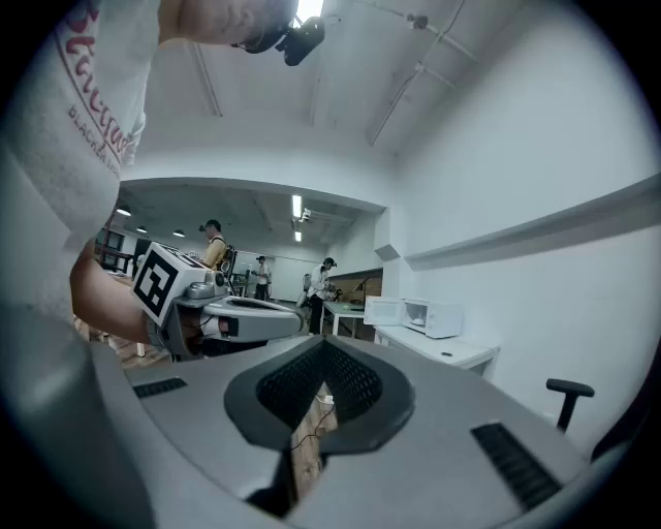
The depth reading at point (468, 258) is 3.4 ft.
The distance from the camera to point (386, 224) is 6.3 ft.
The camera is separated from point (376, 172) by 6.6 ft.
